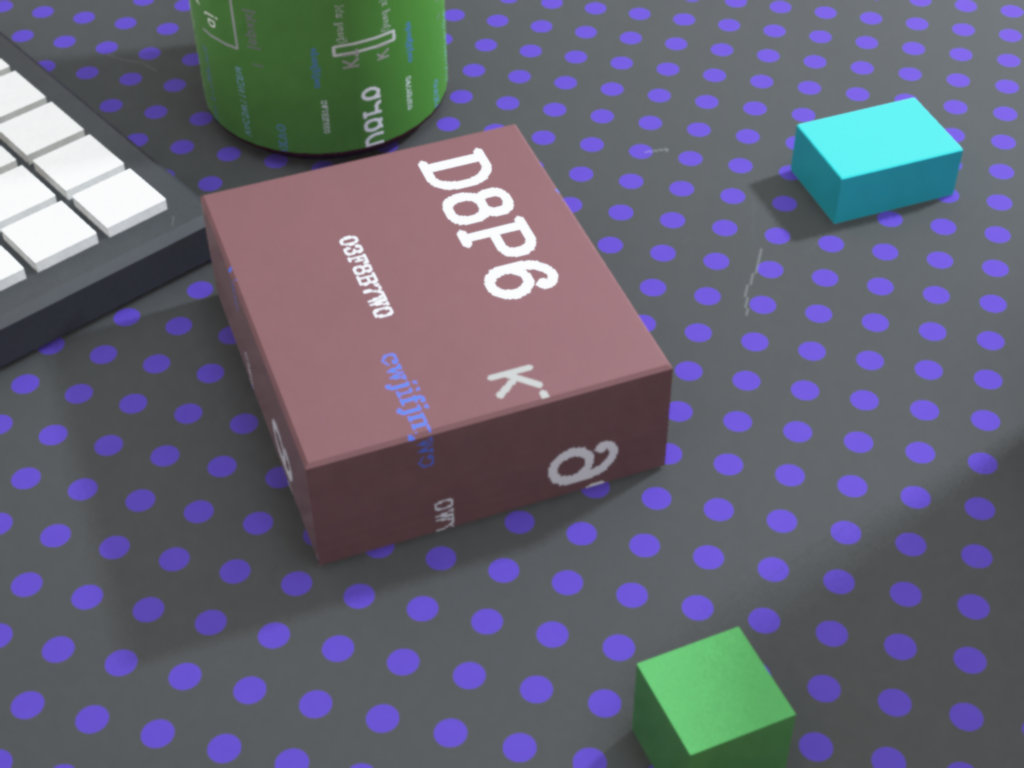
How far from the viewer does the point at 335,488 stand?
0.315 metres

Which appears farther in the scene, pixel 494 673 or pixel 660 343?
pixel 660 343

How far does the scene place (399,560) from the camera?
0.331 m

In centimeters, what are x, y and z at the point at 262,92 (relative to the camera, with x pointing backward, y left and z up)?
(-41.0, 6.3, 7.4)

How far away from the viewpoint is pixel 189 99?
1.468 ft

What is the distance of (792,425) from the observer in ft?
1.170

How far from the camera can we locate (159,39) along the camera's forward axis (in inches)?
18.46

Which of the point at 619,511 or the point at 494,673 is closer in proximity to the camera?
the point at 494,673

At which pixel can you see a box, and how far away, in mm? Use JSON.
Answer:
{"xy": [433, 340], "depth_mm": 333}

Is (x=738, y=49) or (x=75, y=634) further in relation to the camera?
(x=738, y=49)

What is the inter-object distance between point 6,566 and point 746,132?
0.725 ft

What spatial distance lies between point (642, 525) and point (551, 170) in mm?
122

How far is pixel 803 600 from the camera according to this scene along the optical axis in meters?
0.322

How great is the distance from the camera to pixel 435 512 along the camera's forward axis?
33.1 cm

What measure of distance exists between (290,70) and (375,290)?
8.7 cm

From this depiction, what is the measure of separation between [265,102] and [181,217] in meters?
0.043

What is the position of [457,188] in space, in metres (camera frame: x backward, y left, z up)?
(-0.369, 0.012, 0.044)

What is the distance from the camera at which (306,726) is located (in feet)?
0.992
